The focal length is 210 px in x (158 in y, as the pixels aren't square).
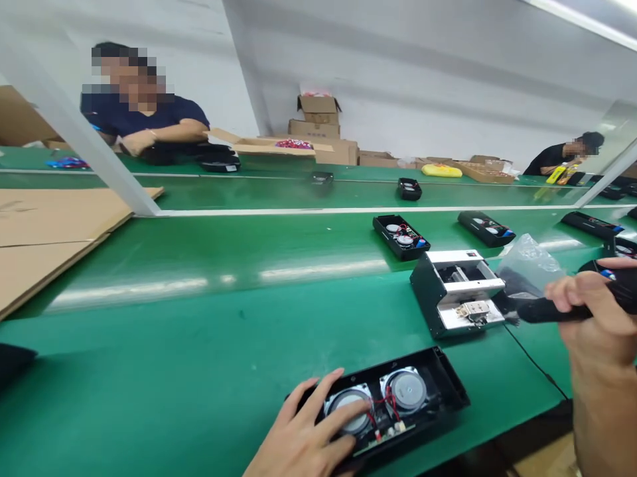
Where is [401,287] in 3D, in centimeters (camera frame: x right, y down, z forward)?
(19.3, 16.0, 47.4)

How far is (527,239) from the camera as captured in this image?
1.049 feet

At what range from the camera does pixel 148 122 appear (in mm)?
1394

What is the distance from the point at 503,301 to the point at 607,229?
88.5 cm

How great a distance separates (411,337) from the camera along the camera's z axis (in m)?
0.367

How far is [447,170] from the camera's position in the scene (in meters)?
1.195

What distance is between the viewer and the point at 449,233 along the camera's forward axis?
2.100 ft

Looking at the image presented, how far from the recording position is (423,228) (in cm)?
65.7

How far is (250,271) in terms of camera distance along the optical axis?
2.015 feet

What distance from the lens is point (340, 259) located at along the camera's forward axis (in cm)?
61.2

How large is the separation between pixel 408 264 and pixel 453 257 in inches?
7.15

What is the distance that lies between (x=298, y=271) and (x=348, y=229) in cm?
24.6

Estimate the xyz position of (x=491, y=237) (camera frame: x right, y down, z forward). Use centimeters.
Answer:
(60.5, -0.4, 59.3)

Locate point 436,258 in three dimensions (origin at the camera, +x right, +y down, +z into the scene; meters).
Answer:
(0.225, 0.052, 0.364)

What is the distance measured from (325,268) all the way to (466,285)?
0.367 meters

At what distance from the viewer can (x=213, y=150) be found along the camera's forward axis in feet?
4.409
